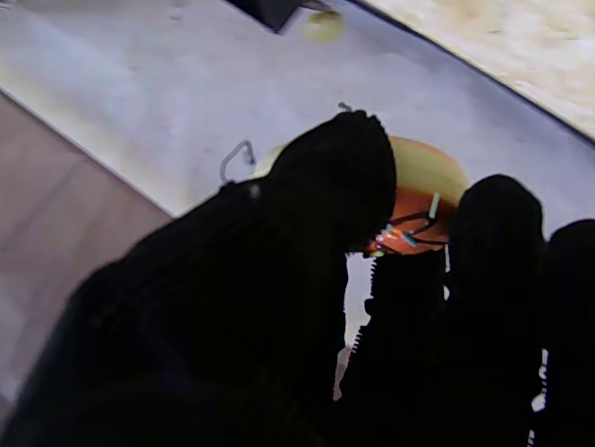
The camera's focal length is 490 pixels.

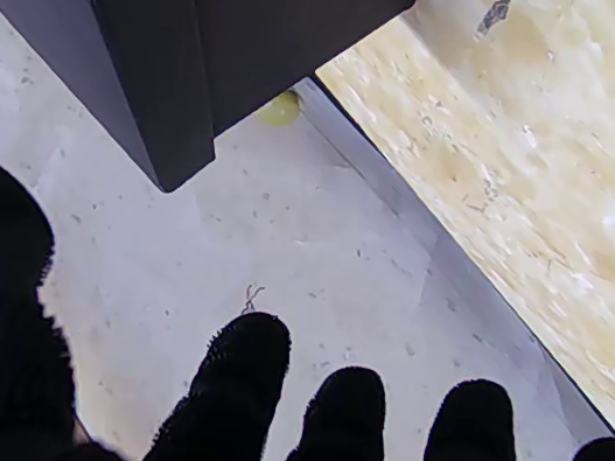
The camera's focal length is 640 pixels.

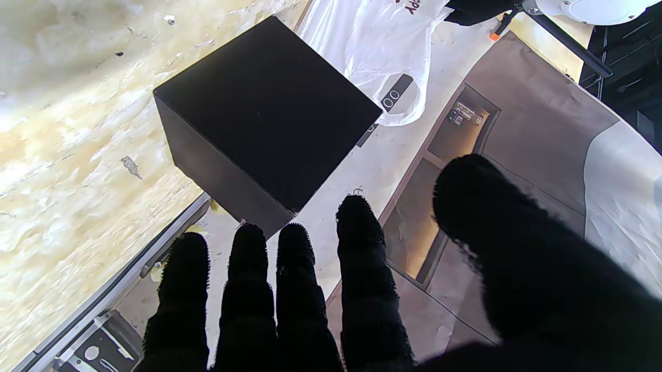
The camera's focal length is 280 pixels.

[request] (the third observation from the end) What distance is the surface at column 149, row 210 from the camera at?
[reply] 0.540 metres
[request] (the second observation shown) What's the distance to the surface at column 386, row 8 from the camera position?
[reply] 0.322 metres
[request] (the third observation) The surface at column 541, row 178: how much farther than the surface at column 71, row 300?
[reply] 0.457 metres
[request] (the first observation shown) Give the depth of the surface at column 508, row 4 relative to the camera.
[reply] 0.380 metres
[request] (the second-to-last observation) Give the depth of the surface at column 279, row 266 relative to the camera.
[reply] 0.528 metres
